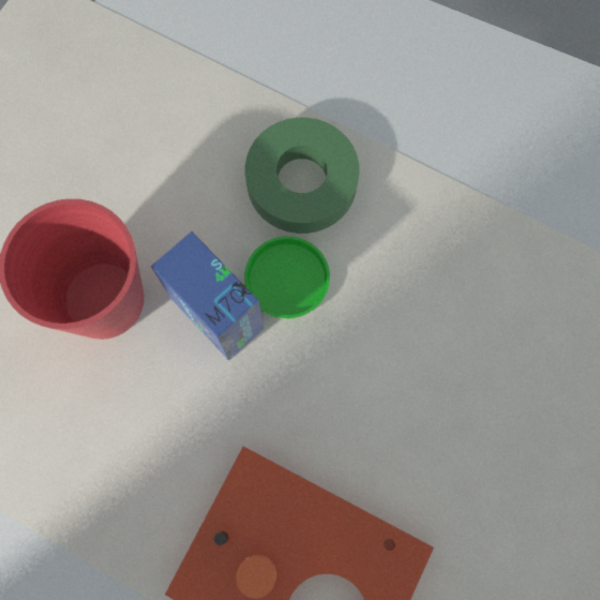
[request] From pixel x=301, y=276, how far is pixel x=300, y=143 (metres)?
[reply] 0.085
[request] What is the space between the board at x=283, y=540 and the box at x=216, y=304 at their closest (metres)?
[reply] 0.052
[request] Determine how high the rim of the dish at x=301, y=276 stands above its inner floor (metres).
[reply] 0.007
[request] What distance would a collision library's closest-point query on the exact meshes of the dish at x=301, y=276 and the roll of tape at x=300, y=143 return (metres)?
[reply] 0.005
